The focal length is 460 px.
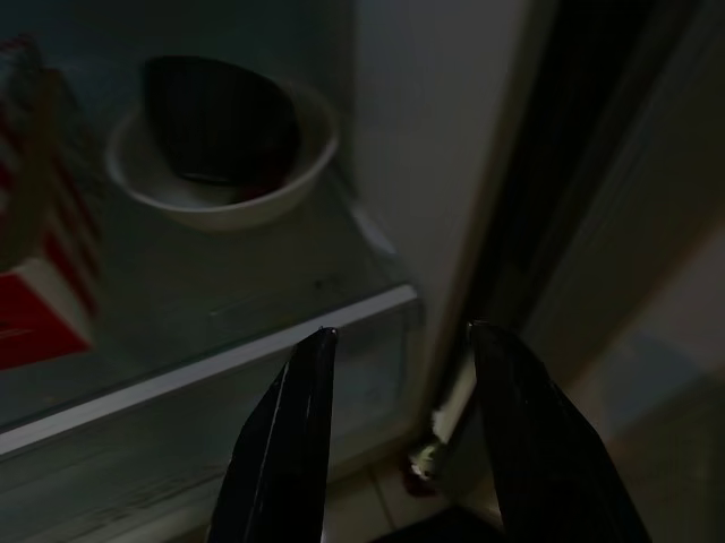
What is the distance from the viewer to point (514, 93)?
0.150 metres

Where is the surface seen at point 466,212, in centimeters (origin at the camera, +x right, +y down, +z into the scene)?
(4.5, -2.4, 20.2)

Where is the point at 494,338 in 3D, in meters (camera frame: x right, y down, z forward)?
(0.028, 0.015, 0.096)

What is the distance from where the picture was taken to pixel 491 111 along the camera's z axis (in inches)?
6.34

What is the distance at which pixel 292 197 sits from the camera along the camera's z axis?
10.94 inches

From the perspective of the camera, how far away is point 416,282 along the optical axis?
281 mm

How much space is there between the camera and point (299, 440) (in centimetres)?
7.3

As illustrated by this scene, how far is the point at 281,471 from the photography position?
2.71 inches

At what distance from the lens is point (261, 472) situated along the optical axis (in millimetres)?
69

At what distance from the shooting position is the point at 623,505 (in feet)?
0.212

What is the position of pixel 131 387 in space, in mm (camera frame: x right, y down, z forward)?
(-115, 60, 228)

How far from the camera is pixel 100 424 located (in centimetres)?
22.7
